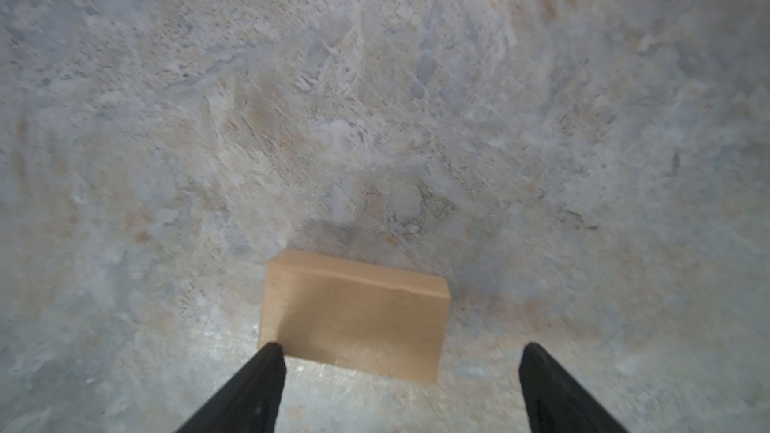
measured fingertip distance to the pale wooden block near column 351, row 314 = 22 mm
